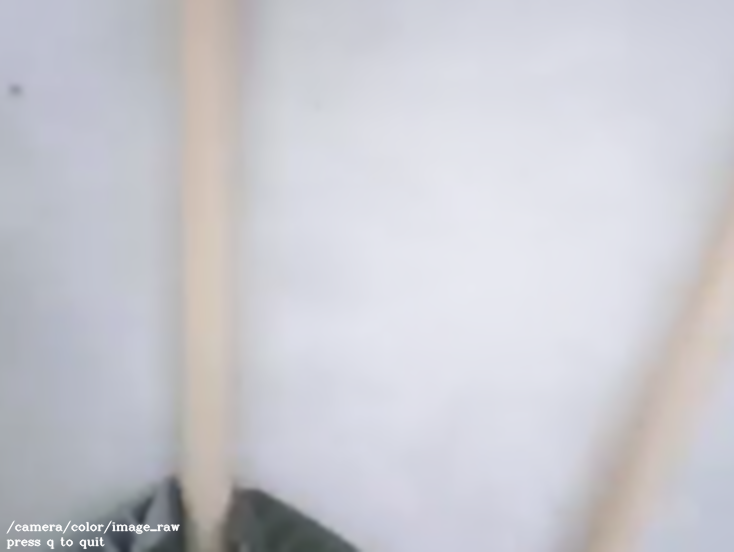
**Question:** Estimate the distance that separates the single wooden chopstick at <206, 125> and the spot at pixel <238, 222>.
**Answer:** 0.4 in

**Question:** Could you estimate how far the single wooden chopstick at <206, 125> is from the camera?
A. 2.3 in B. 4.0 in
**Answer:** B.

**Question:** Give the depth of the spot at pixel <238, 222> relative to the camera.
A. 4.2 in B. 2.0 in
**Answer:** A.

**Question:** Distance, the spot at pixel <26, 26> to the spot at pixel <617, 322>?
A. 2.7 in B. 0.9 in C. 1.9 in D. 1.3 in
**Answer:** A.

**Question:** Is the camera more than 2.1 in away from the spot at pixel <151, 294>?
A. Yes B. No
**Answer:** A.

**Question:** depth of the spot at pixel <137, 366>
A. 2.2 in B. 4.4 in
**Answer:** B.

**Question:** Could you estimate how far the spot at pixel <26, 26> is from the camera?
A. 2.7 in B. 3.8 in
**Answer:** B.

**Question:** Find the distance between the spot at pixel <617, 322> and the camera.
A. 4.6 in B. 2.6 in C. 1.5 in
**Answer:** A.

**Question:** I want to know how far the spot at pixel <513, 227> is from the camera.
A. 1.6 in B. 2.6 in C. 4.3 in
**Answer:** C.

